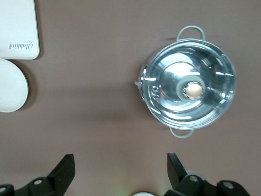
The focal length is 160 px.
What's the minimum gripper opening that fits around the pot @ 188,93? No need to be exact.
25 centimetres.
The pot @ 188,93 — depth? No need to be exact.
37 centimetres.
